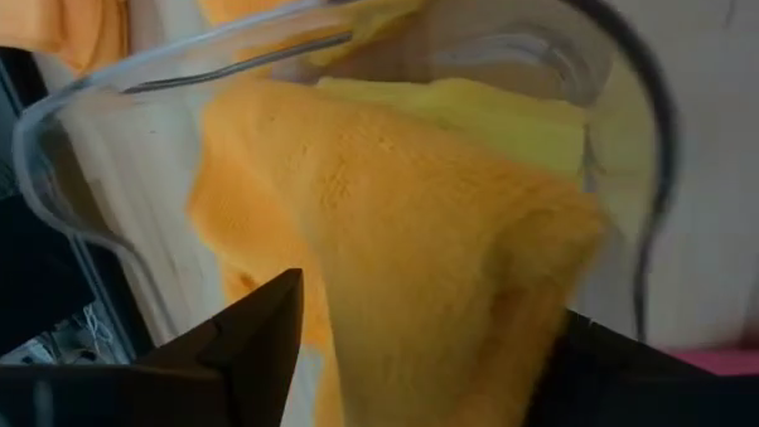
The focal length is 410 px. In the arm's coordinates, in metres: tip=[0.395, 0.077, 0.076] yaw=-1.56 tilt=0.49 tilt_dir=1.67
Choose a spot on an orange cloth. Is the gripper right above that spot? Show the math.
Orange cloth: at (431, 243)
Going straight down, the gripper lands at: (396, 293)
Offset right in the picture ≈ 0.014 m
Offset up in the picture ≈ 0.025 m
Picture right, in the arm's axes = (cos(yaw), sin(yaw)) = (cos(-1.56), sin(-1.56)) = (0.011, -1.000)
Picture up, in the arm's axes = (-sin(yaw), cos(yaw)) = (1.000, 0.011)
Move = offset right * picture right + offset up * picture up = 0.014 * (0.011, -1.000) + 0.025 * (1.000, 0.011) = (0.025, -0.014) m
Target = tip + move = (0.395, 0.077) + (0.025, -0.014) = (0.420, 0.063) m
Distance to move = sqrt(0.025^2 + (-0.014)^2) = 0.029 m
Lined up (within 0.02 m)? 0.029 >= 0.02, so no
